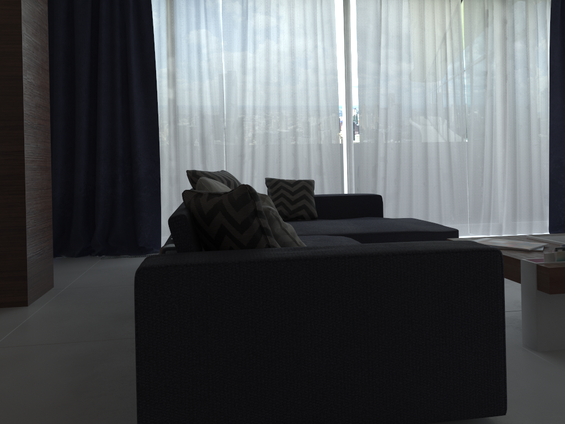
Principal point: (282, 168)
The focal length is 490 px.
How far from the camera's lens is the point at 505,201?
495 cm

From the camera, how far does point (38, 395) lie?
1.62 m

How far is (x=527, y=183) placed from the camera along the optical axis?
16.3 ft

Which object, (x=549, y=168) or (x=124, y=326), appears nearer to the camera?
(x=124, y=326)

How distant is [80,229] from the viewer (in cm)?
428

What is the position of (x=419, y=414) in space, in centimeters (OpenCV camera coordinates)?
(37, 67, 132)

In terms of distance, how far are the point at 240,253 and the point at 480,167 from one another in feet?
13.6

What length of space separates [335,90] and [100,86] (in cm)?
216

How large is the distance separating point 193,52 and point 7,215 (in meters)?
2.40

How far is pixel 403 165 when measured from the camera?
4803 mm

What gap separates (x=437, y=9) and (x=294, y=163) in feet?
6.93

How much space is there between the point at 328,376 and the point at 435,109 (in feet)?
13.0

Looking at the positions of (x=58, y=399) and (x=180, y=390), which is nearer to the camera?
(x=180, y=390)

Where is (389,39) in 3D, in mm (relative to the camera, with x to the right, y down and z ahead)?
(1059, -1272, 4809)

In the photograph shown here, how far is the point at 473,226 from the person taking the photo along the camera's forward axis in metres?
4.89

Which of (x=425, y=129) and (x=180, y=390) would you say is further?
(x=425, y=129)

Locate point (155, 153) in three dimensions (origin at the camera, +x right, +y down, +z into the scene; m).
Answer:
(-1.15, -0.13, 4.43)

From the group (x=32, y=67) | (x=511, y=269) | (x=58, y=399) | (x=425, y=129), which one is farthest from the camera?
(x=425, y=129)

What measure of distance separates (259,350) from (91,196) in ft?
11.6

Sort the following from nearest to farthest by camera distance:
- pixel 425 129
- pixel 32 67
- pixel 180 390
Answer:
pixel 180 390, pixel 32 67, pixel 425 129

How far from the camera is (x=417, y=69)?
482 centimetres

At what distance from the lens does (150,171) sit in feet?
14.5

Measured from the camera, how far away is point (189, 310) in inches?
48.6
